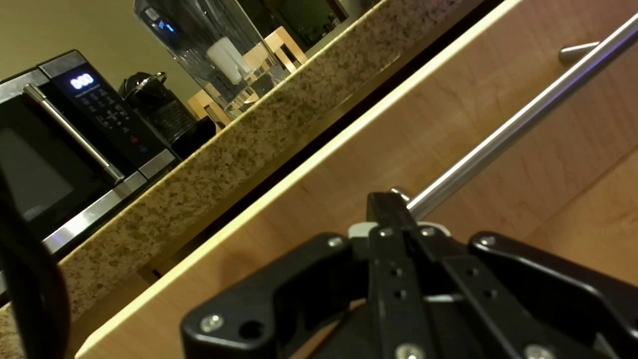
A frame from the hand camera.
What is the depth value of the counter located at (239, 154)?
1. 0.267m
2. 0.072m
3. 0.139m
1.
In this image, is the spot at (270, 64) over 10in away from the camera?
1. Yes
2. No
1.
